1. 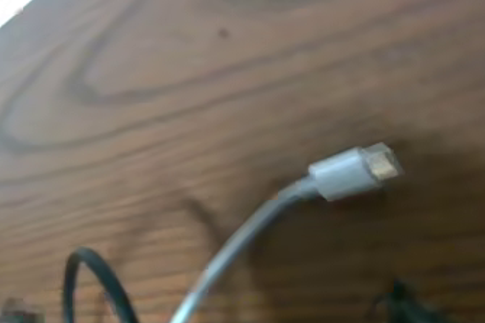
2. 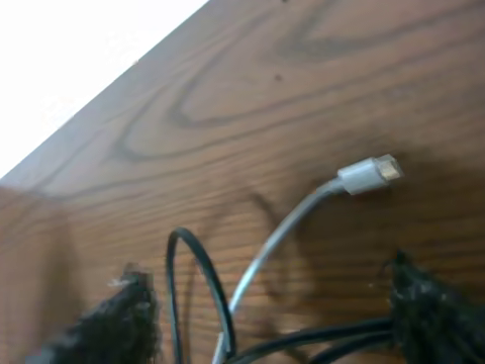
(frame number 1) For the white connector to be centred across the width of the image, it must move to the left.
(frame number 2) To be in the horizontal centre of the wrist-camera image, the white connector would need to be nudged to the left.
